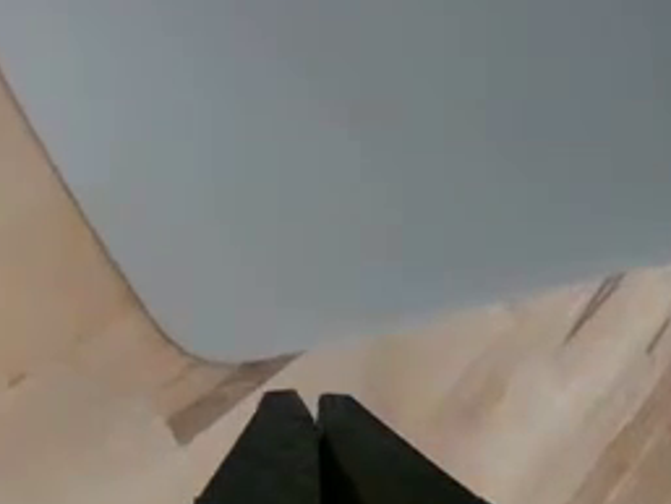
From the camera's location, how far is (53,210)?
25.0cm

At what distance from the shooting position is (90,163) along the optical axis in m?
0.241

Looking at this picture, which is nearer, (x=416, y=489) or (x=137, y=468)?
(x=416, y=489)

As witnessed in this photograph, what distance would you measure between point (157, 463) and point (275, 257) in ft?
0.273

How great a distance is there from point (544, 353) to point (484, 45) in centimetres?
25.3

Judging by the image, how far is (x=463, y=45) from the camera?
14.9 centimetres

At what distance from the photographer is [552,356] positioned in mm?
382

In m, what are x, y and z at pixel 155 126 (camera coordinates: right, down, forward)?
(-0.046, -0.032, 0.213)

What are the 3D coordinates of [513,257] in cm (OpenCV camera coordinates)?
(3.3, 0.1, 16.8)

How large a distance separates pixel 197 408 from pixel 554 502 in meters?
0.172

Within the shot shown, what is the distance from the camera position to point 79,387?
0.240m

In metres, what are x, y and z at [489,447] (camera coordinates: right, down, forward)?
(0.060, 0.078, 0.341)

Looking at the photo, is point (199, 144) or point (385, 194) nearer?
point (385, 194)

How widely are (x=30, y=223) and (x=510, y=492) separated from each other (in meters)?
0.214

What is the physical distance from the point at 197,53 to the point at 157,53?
0.046 feet

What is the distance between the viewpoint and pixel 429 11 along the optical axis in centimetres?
15.0

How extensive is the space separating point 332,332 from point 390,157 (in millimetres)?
59

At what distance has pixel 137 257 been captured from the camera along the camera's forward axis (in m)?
0.249

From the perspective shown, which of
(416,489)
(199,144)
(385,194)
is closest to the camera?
(416,489)

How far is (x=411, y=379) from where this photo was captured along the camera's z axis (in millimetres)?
324

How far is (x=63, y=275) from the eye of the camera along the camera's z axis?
0.247 meters

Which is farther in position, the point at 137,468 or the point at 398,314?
the point at 137,468

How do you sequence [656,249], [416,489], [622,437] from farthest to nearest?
[622,437]
[656,249]
[416,489]
